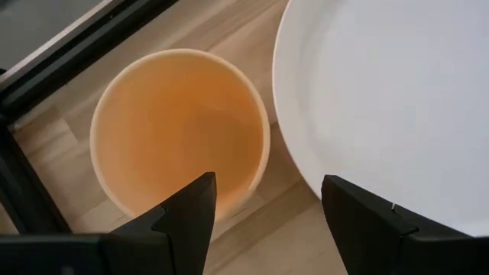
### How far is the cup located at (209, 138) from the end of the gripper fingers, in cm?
11.3 cm

